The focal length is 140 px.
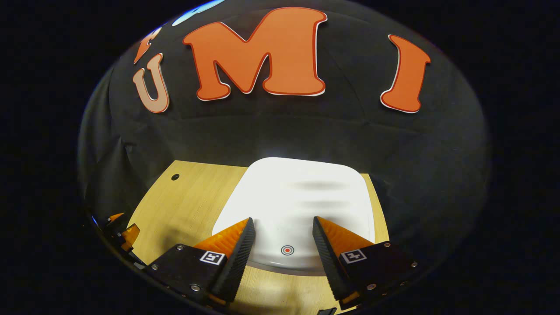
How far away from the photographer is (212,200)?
1.561 feet

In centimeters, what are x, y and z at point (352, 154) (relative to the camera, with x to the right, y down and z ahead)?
(24.4, -3.2, 43.5)

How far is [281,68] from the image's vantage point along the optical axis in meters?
0.239

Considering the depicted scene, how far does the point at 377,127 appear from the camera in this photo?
1.060 ft

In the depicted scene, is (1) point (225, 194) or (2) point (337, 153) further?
(1) point (225, 194)

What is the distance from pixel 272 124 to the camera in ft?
1.262

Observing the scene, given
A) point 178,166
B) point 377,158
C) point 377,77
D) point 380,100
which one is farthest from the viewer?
point 178,166

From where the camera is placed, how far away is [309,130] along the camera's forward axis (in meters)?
0.382

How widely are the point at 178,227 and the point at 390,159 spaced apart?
0.845 metres

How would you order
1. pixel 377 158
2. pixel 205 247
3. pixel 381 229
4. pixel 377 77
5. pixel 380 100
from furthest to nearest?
pixel 377 158 > pixel 381 229 > pixel 380 100 > pixel 377 77 > pixel 205 247

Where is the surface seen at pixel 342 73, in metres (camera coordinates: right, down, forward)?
(0.133, -0.218, 0.226)

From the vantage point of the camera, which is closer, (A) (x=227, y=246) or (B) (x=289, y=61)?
(A) (x=227, y=246)

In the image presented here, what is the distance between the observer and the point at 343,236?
100 mm

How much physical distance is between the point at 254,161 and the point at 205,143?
8.74 inches

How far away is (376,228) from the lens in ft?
1.092

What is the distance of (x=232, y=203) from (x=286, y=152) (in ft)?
1.088

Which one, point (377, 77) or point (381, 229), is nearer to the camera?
point (377, 77)

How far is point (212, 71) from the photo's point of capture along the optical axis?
24.4cm

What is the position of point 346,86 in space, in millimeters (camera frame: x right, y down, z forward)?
(147, -195, 250)

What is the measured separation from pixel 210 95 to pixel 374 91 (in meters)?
0.422

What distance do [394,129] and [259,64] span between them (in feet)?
1.357

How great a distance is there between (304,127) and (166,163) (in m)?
0.814

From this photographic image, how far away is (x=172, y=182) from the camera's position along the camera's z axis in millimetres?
551
